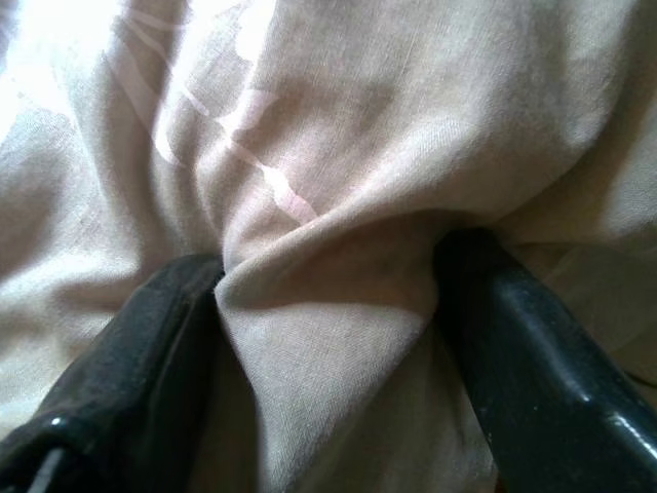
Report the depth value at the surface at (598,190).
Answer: 0.078m
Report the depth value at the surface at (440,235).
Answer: 0.085m
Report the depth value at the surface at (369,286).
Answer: 0.076m
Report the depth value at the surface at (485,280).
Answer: 0.072m
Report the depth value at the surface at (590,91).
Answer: 0.067m
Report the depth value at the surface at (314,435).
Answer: 0.070m
